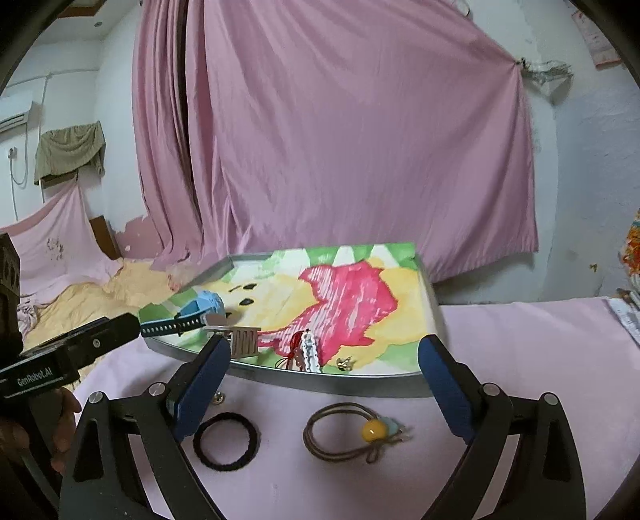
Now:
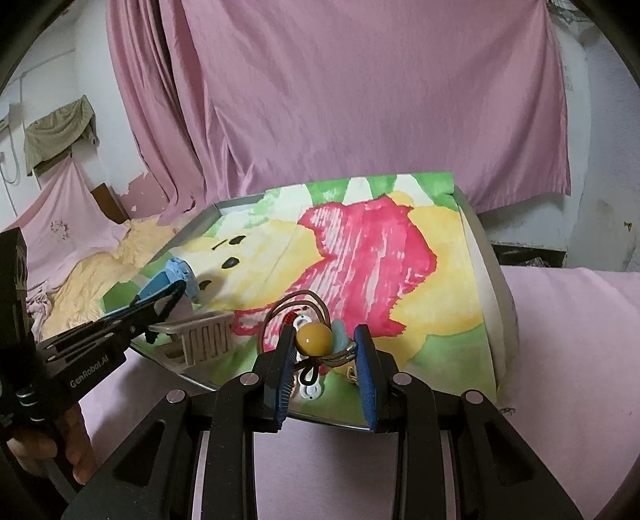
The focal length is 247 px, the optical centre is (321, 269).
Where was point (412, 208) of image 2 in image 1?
[383, 269]
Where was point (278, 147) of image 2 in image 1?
[275, 213]
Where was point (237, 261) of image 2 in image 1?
[252, 301]
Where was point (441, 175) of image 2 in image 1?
[406, 245]
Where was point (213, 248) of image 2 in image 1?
[230, 291]
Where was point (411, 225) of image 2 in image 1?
[381, 281]
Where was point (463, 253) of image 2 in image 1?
[417, 298]
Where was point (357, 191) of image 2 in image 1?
[343, 256]
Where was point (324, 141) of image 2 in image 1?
[315, 212]
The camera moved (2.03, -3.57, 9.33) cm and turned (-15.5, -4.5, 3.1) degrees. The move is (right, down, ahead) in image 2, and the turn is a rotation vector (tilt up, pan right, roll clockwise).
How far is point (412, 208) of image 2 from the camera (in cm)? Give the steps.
In image 1: (383, 269)
Lens distortion: too large to triangulate
Estimated depth ≈ 24.3 cm
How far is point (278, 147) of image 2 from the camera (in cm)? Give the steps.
In image 1: (275, 213)
Lens distortion: too large to triangulate
Estimated depth ≈ 81.1 cm
